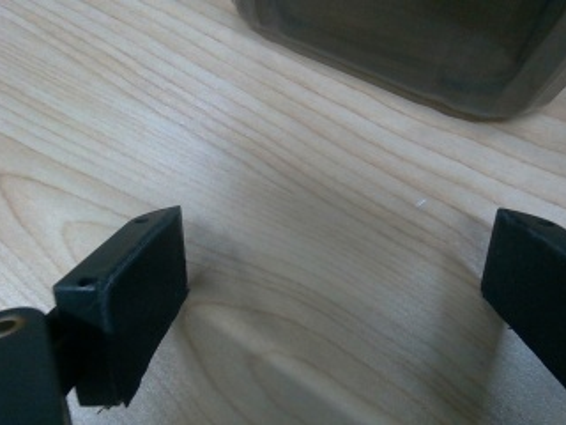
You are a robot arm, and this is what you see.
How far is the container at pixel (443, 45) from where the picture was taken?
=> Approximately 11.2 centimeters.
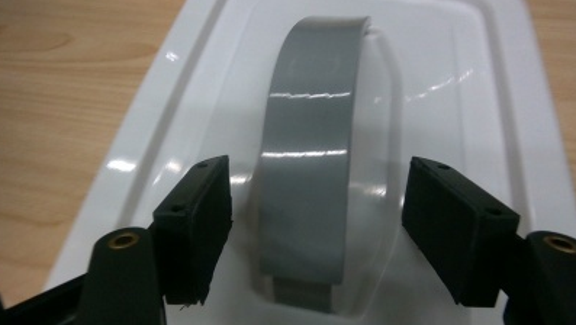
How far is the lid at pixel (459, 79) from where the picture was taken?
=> Approximately 14.8 centimeters.
